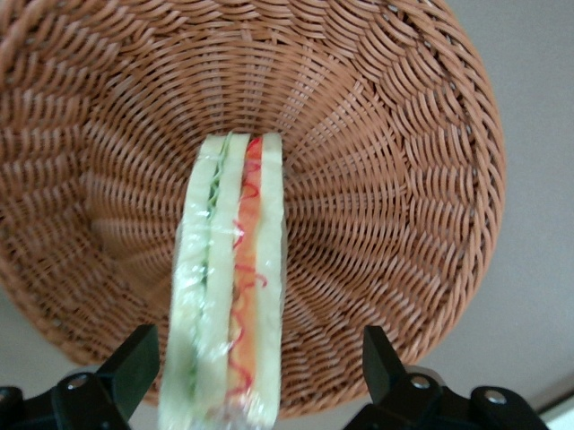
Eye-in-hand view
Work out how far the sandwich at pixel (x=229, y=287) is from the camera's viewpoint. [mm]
160 mm.
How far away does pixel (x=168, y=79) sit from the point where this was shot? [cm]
20.7 cm.
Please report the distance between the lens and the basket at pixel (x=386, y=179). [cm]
22.5 cm.
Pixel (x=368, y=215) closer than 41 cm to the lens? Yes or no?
Yes.
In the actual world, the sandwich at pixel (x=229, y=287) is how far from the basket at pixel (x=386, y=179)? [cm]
12.5 cm.
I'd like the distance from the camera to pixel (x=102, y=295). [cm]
24.4 cm.
